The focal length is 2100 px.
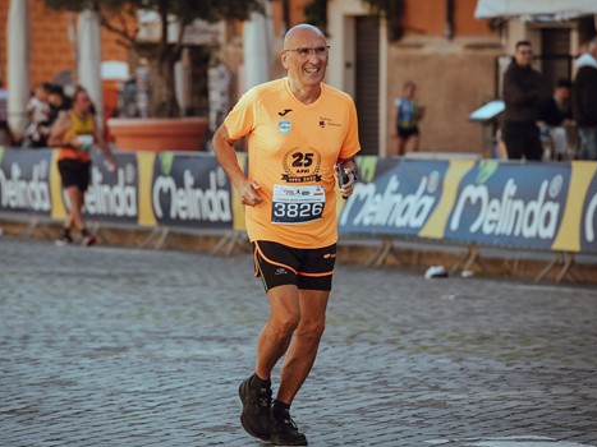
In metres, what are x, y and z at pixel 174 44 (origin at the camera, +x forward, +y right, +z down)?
(30.29, -1.79, -2.60)

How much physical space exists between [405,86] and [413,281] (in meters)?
15.0

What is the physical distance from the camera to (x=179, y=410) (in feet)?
33.9

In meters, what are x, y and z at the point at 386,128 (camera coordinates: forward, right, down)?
(37.01, 1.56, -1.68)

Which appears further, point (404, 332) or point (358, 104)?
point (358, 104)

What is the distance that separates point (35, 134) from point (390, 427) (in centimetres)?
1821

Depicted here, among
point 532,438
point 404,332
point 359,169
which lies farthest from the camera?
point 359,169

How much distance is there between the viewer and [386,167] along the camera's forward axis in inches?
778

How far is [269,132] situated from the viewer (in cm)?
945

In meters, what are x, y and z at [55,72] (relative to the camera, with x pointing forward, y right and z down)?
(54.80, -6.36, -3.97)

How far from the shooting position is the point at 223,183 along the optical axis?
21445 millimetres

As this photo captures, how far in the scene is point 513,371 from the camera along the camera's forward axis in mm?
11930

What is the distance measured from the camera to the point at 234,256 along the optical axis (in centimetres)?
2136

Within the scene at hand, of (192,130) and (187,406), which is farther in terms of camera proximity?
(192,130)

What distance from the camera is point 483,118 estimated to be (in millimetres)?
26140

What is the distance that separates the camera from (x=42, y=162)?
79.6ft

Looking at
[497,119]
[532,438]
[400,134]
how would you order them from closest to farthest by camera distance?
[532,438] → [497,119] → [400,134]

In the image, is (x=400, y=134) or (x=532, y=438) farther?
(x=400, y=134)

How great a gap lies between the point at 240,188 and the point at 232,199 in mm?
11926

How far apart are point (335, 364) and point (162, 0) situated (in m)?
17.2

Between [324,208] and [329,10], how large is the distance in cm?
2830

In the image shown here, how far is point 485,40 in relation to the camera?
35.1 metres

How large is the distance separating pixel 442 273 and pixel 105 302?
3.80 meters
